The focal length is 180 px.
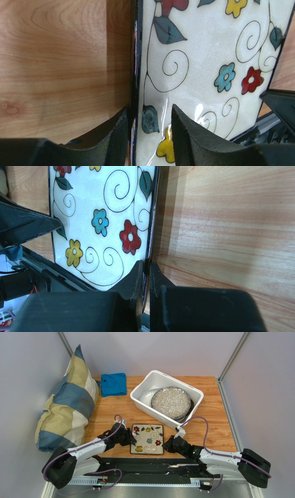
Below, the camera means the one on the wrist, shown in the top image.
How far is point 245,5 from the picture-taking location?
16.6 centimetres

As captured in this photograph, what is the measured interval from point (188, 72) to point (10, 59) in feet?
0.423

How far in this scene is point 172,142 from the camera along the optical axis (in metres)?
0.182

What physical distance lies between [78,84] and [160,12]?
7.6 centimetres

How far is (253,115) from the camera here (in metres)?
0.255

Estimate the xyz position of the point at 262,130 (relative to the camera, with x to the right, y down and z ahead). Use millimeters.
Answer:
(233, 97, 351)

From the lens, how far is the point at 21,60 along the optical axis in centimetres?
10.1

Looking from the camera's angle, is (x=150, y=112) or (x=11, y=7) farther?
(x=150, y=112)

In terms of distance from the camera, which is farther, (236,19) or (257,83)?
(257,83)

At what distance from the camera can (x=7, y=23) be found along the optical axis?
9.2 centimetres

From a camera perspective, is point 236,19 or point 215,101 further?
point 215,101

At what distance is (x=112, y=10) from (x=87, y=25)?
0.062 ft

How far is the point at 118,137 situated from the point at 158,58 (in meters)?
0.070

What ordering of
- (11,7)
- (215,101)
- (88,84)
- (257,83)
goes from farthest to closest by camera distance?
(257,83) → (215,101) → (88,84) → (11,7)

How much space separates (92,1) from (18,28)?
43 millimetres

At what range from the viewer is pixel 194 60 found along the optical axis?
0.160m

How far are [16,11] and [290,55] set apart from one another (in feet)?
1.236

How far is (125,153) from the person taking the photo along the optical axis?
0.394ft

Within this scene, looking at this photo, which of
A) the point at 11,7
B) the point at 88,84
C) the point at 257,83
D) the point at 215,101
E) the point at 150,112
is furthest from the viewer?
the point at 257,83

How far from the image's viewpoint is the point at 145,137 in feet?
0.522

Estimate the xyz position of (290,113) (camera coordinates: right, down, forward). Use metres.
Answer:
(0.192, 0.041, 0.230)

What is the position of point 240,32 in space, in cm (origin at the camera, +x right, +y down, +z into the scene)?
(9.4, -5.1, 17.7)

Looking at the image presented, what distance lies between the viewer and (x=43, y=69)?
0.354 ft
